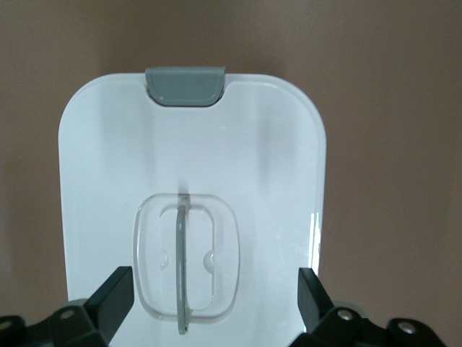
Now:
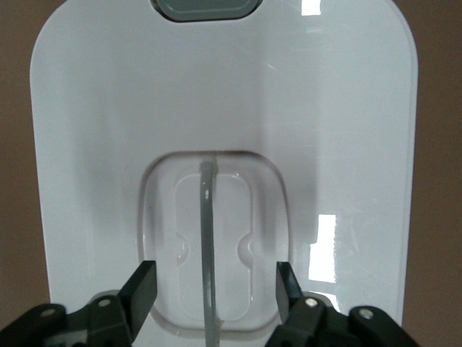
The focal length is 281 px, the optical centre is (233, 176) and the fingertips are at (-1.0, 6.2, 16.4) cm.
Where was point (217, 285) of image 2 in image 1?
[188, 285]
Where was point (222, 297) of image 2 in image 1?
[192, 293]
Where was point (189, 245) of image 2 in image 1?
[169, 257]
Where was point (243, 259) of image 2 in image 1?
[207, 268]
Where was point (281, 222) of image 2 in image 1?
[233, 242]
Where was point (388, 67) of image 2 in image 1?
[306, 146]
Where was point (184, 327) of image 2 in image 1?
[164, 313]
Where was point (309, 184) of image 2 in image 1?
[252, 218]
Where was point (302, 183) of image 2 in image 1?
[248, 217]
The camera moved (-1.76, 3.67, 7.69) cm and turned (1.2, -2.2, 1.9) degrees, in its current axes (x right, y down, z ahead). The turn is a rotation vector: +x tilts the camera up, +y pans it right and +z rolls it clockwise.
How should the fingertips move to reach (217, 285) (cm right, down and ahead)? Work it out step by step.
Same point in image 1: (188, 285)
Lens distortion: small, but there's too little parallax to triangulate reliably
Depth by eye ≈ 18.6 cm
Right of the camera = (x - centre x) · depth / focal length = (217 - 233) · 18.6 / 281 = -1.1 cm
Down from the camera = (y - centre y) · depth / focal length = (285 - 176) · 18.6 / 281 = 7.2 cm
From the fingertips = (right, down, depth) - fingertips = (-1.1, 7.2, 18.6) - (-1.0, 6.2, 16.4) = (-0.1, 1.0, 2.2) cm
Between the fingers? no
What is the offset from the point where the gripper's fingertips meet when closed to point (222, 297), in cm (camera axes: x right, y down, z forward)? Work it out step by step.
Same point in image 1: (192, 293)
Lens distortion: small
Without the rotation = (192, 293) rotated by (-1.2, 2.2, -1.9) degrees = (207, 301)
Shift in x = 207 - 222 = -15 px
Pixels from centre = 207 - 233 = -26 px
Depth = (focal length · move right - pixels from centre · move ahead) / shift = (281 · (-1.76) - (-26) · 7.69) / (-15) = (-494.56 - (-199.94)) / (-15) = -294.62 / (-15) = 19.6 cm
Right of the camera = (x - centre x) · depth / focal length = (222 - 233) · 19.6 / 281 = -0.8 cm
Down from the camera = (y - centre y) · depth / focal length = (297 - 176) · 19.6 / 281 = 8.4 cm
From the fingertips = (right, down, depth) - fingertips = (-0.8, 8.4, 19.6) - (-1.0, 6.2, 16.4) = (0.2, 2.2, 3.2) cm
Between the fingers? no
